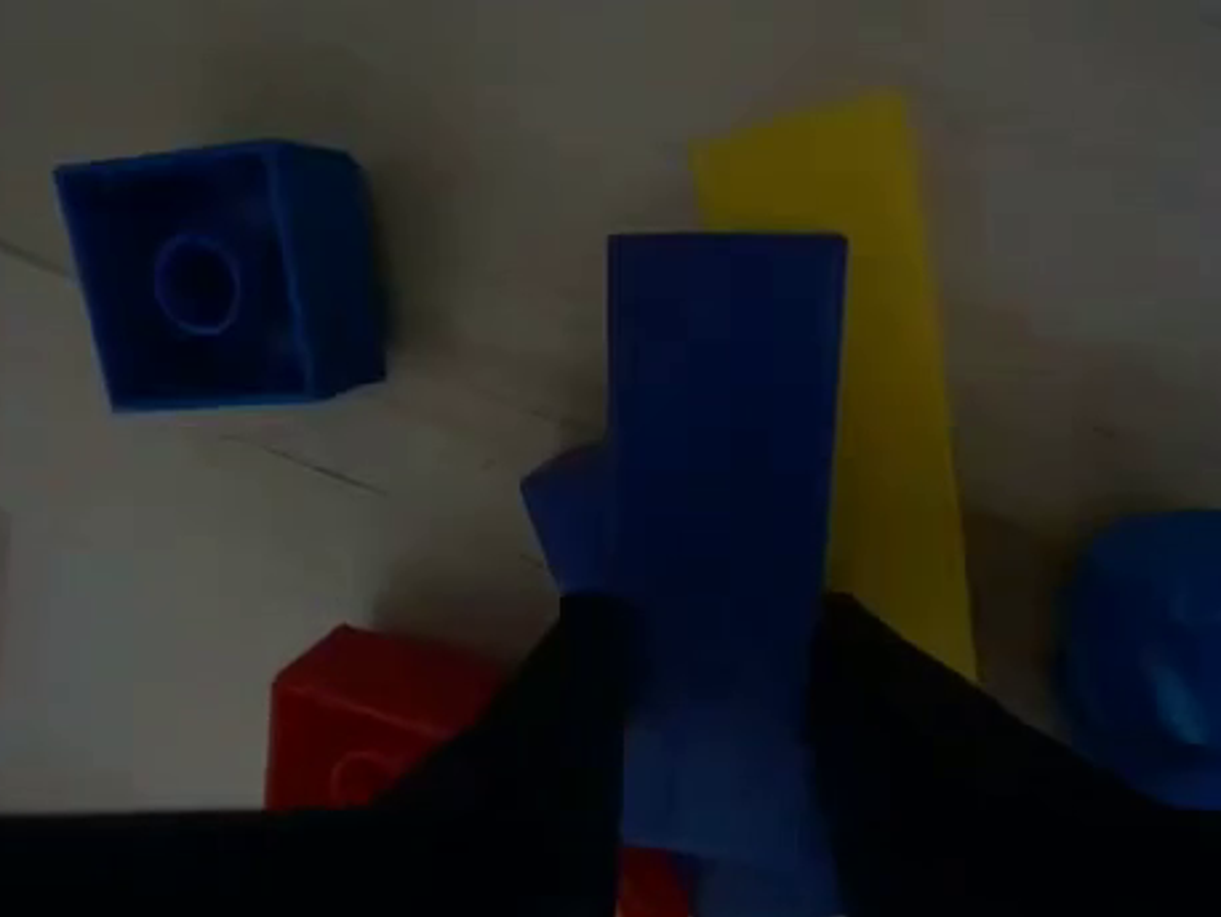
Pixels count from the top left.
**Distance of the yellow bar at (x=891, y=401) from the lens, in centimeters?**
About 10.7 cm.

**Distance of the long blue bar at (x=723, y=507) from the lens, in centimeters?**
About 9.4 cm.

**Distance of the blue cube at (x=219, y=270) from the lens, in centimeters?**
About 11.6 cm.

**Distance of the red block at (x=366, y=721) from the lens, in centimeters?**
About 12.1 cm.

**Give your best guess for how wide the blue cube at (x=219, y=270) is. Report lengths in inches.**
That'd be about 1.5 in.

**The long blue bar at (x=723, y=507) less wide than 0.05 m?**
yes

